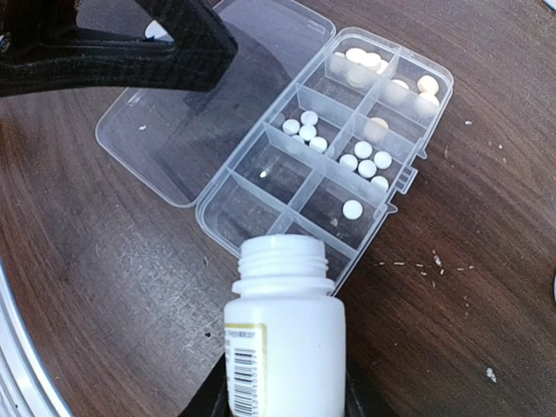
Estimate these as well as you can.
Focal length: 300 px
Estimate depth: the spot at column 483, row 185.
The camera is 119 mm from the spot at column 483, row 185.
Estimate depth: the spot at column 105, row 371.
The camera is 118 mm from the spot at column 105, row 371.
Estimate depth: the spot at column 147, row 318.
The camera is 124 mm from the spot at column 147, row 318.
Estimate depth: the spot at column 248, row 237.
The camera is 128 mm from the spot at column 248, row 237.
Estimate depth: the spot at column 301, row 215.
The camera is 127 mm from the spot at column 301, row 215.
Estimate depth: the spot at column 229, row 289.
The camera is 123 mm from the spot at column 229, row 289.
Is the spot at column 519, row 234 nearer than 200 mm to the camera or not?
yep
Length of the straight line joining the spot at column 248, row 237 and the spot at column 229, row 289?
My estimate is 24 mm.
